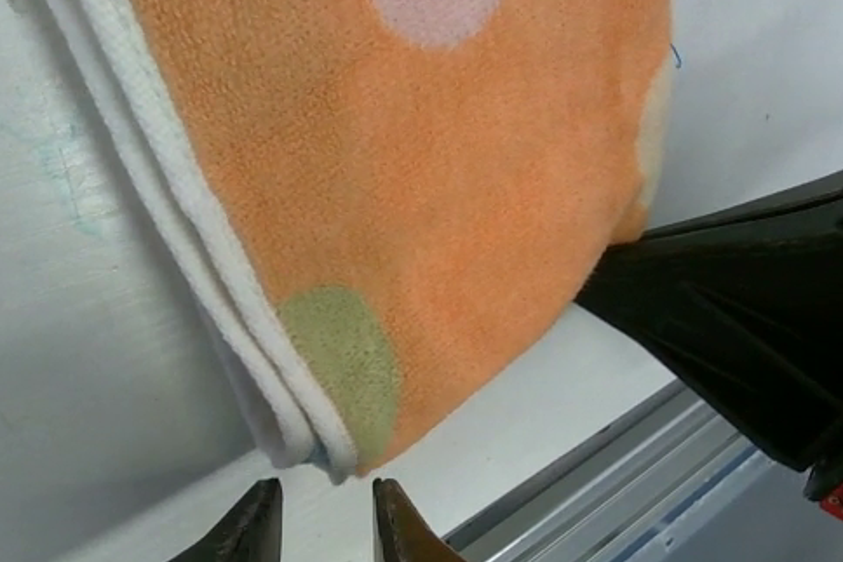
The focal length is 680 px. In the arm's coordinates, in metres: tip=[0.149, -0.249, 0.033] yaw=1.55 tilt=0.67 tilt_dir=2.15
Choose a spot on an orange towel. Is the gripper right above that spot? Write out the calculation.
Orange towel: at (422, 134)
Where the gripper would land: (318, 476)
Error right in the picture: about 0.030 m
Error up in the picture: about 0.070 m
Picture right, in the arm's axes = (cos(yaw), sin(yaw)) = (cos(1.55), sin(1.55)) = (0.021, 1.000)
Picture up, in the arm's axes = (-sin(yaw), cos(yaw)) = (-1.000, 0.021)
Move = error right * picture right + error up * picture up = 0.030 * (0.021, 1.000) + 0.070 * (-1.000, 0.021) = (-0.069, 0.031) m
Target = tip + move = (0.149, -0.249) + (-0.069, 0.031) = (0.080, -0.218) m
Length of the move = sqrt((-0.069)^2 + 0.031^2) = 0.076 m
Lined up (within 0.02 m)? 0.076 >= 0.02, so no
